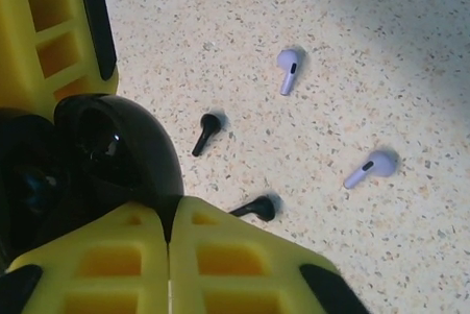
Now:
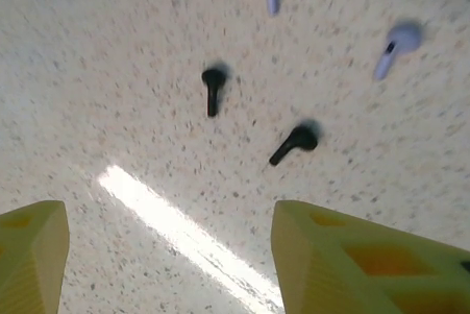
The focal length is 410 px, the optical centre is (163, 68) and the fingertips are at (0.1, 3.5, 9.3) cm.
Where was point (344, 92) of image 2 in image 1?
[314, 185]
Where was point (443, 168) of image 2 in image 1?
[369, 284]
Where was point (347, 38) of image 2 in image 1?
[336, 141]
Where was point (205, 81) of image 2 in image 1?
[202, 123]
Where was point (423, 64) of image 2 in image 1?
[388, 191]
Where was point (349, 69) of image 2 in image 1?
[327, 168]
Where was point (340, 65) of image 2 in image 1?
[321, 161]
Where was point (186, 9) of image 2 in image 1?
[213, 56]
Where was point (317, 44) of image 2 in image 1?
[309, 135]
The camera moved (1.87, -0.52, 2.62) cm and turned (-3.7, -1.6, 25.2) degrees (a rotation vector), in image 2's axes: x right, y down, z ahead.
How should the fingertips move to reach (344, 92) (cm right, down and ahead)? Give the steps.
In image 1: (314, 185)
Lens distortion: small
Without the rotation = (314, 185) rotated by (3.7, 1.6, -25.2) degrees = (355, 81)
Shift in x = 355 − 344 = 11 px
Pixels from centre = 355 − 163 = 192 px
Depth = (focal length × move right − pixels from centre × move ahead) ÷ shift = (410 × 1.87 − 192 × 2.62) ÷ 11 = (766.7 − 503.04) ÷ 11 = 263.66 ÷ 11 = 24.0 cm
Right of the camera = (x − centre x) × depth ÷ focal length = (344 − 163) × 24.0 ÷ 410 = 10.6 cm
Down from the camera = (y − centre y) × depth ÷ focal length = (92 − 68) × 24.0 ÷ 410 = 1.4 cm
Offset = (right, down, depth) − fingertips = (10.6, 1.4, 24.0) − (0.1, 3.5, 9.3) = (10.5, -2.1, 14.7) cm
Is that point where the fingertips would close? no
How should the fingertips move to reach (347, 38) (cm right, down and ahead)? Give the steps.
In image 1: (336, 141)
Lens distortion: small
Without the rotation = (336, 141) rotated by (3.7, 1.6, -25.2) degrees = (358, 32)
Shift in x = 358 − 347 = 11 px
Pixels from centre = 358 − 163 = 195 px
Depth = (focal length × move right − pixels from centre × move ahead) ÷ shift = (410 × 1.87 − 195 × 2.62) ÷ 11 = (766.7 − 510.9) ÷ 11 = 255.8 ÷ 11 = 23.3 cm
Right of the camera ≈ 10.6 cm
Down from the camera ≈ -1.8 cm
Offset = (right, down, depth) − fingertips = (10.6, -1.8, 23.3) − (0.1, 3.5, 9.3) = (10.5, -5.3, 14.0) cm
Is that point where the fingertips would close? no
